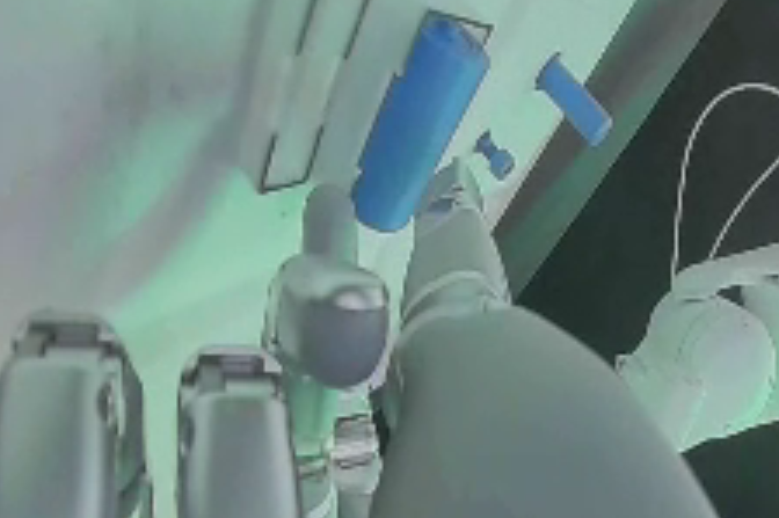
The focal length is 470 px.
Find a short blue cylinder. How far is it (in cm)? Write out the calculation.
Position in the image: (419, 116)
Opposite edges: (379, 109), (448, 142)
Size in pixels = √((448 - 379)² + (142 - 109)²) = 76 px
Actual size ≈ 2.4 cm
Depth = focal length × actual size / size in pixels = 470 × 2.4 / 76 = 14.8 cm
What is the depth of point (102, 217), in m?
0.10
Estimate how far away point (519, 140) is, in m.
0.28
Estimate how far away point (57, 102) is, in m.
0.08
